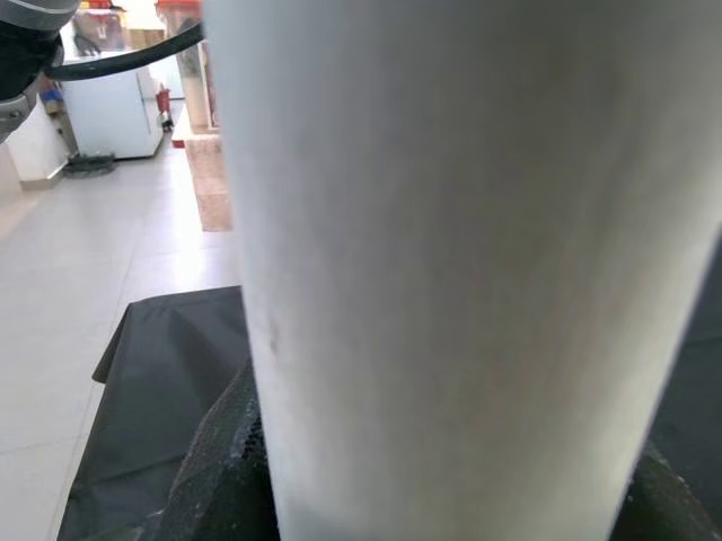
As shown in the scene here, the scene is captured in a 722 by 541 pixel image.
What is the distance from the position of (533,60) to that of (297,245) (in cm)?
2.8

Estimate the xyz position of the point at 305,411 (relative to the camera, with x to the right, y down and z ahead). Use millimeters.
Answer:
(-7, 18, 57)

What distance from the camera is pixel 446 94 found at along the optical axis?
0.039 meters

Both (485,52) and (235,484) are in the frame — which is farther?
(235,484)

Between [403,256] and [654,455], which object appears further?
[654,455]

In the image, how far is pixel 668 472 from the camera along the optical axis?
6.5 centimetres

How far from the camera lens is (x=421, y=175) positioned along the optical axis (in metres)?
0.041

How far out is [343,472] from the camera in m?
0.058

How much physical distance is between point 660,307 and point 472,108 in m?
0.031

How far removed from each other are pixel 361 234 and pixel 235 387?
0.136 ft

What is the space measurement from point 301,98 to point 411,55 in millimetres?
10

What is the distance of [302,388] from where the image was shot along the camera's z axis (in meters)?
0.055

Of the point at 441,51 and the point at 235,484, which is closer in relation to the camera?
the point at 441,51

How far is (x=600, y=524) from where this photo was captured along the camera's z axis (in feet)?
0.208

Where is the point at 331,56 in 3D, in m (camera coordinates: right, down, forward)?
(-0.003, -0.018, 0.040)

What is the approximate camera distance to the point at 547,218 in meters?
0.042

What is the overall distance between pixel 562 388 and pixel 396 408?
1.9 centimetres

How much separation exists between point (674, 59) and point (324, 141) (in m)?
0.031

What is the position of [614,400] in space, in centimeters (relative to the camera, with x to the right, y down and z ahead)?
(3.0, 1.6, 5.3)

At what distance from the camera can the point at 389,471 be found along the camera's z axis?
57 mm

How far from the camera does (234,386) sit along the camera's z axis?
74mm
